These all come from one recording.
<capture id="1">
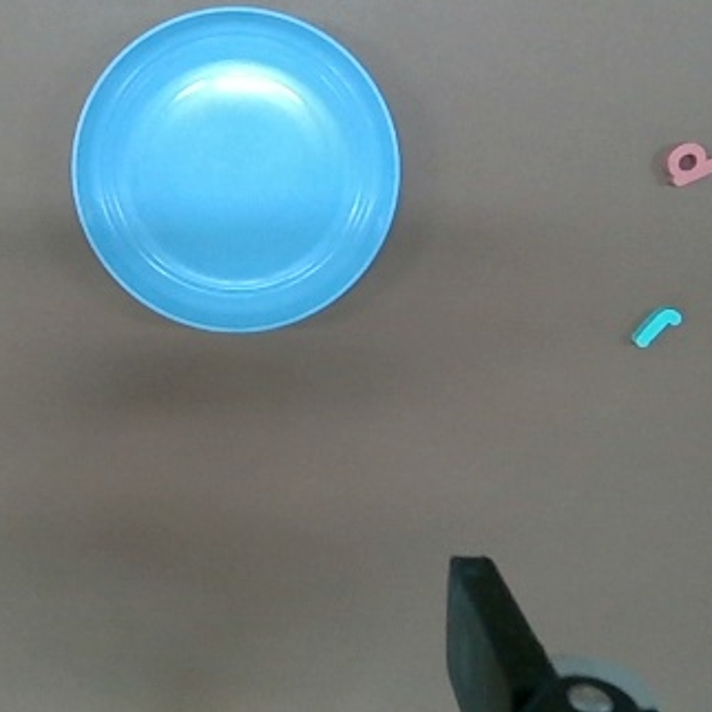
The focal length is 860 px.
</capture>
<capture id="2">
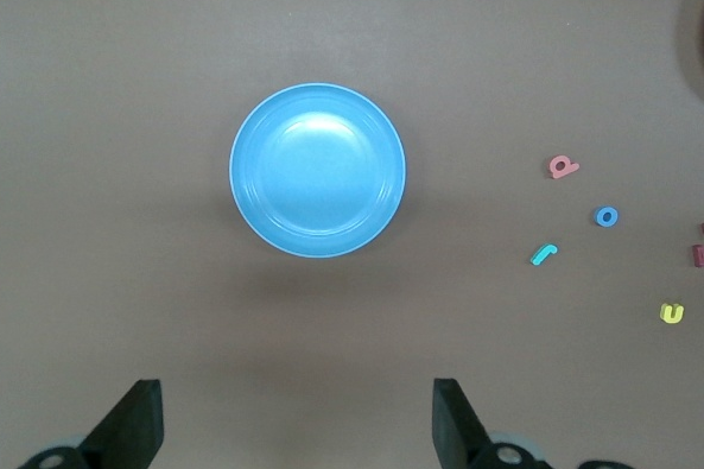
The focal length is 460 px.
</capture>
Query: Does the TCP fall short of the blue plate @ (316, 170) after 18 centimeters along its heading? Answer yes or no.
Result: yes
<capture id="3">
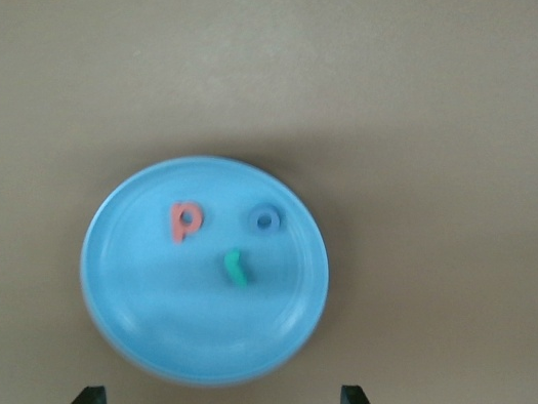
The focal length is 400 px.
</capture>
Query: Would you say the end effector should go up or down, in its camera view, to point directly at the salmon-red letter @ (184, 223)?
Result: up
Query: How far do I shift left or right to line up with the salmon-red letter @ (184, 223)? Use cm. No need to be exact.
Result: left by 4 centimeters
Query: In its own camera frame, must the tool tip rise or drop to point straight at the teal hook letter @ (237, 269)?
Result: up
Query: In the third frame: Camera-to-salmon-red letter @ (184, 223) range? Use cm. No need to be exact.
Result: around 32 centimeters
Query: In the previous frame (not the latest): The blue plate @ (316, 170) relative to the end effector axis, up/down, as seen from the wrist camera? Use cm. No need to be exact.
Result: up by 8 centimeters
